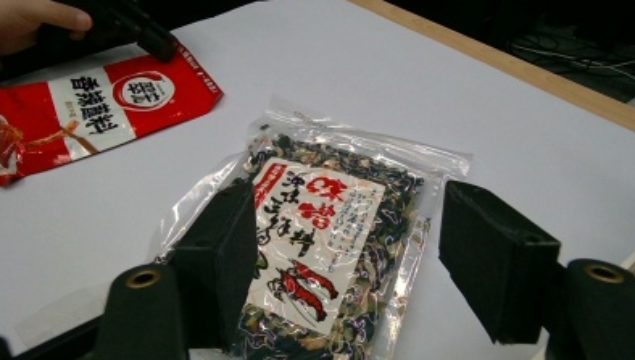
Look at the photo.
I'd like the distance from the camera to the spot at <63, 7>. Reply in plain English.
I'd estimate 358 millimeters.
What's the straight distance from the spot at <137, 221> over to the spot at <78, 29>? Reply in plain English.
My estimate is 243 millimeters.
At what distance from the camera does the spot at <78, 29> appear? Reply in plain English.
I'd estimate 371 millimeters.
